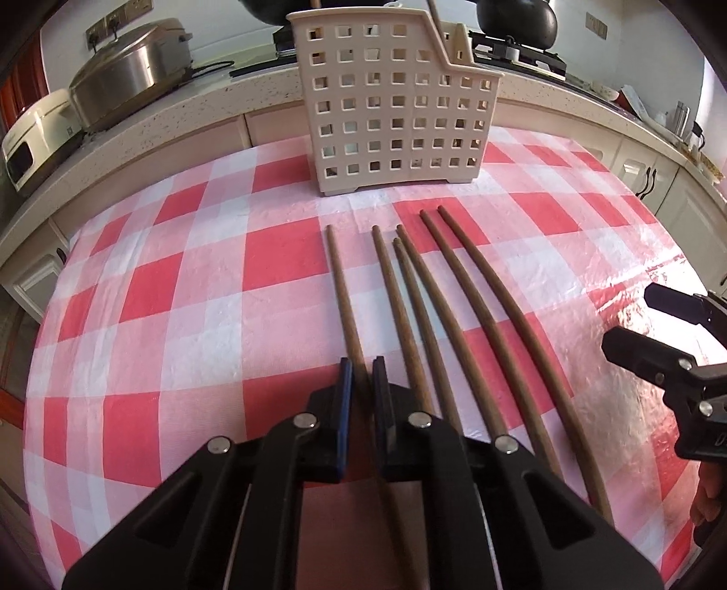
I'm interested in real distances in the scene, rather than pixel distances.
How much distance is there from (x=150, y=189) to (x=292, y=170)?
20.8cm

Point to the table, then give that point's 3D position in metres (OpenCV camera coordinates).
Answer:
(182, 295), at (-0.124, -0.002, 0.165)

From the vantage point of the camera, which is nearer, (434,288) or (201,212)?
(434,288)

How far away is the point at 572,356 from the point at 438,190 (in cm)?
16.5

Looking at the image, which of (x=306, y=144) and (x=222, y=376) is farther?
(x=306, y=144)

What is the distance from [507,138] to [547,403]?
34.8 centimetres

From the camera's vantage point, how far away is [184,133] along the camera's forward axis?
22.6 cm

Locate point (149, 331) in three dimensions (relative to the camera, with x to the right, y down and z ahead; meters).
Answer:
(-0.144, 0.022, 0.149)

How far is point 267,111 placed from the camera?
0.825ft

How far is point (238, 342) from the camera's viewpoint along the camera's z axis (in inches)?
5.66

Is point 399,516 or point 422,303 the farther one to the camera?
point 422,303

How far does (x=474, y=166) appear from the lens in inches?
8.30

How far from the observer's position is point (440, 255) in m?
0.174

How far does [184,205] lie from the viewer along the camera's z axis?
0.760 feet

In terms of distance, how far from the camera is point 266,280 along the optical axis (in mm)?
168

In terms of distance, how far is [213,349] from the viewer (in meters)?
0.142

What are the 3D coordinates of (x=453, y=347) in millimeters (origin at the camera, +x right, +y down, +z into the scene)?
(46, 25, 136)
